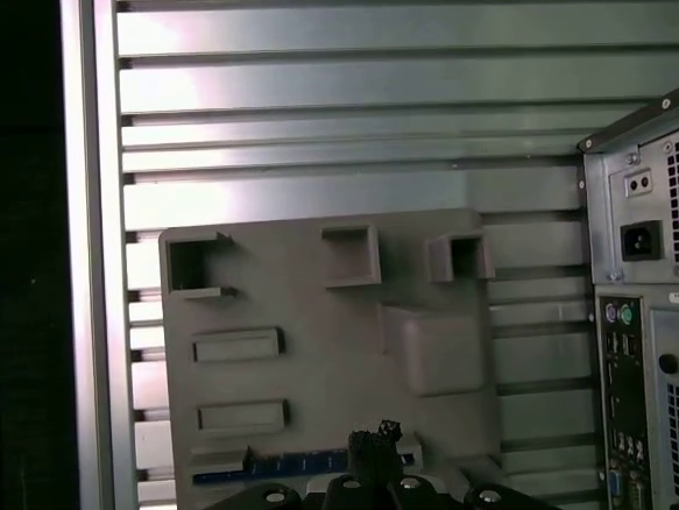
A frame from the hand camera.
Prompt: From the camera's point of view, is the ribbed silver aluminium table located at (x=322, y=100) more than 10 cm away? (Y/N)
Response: Y

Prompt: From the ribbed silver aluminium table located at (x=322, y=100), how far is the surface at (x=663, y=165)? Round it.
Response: ~21 cm

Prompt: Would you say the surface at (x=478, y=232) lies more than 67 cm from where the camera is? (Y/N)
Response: N

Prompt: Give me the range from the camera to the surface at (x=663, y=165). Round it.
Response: ~27 cm

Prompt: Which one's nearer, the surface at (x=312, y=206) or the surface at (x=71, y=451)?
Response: the surface at (x=312, y=206)

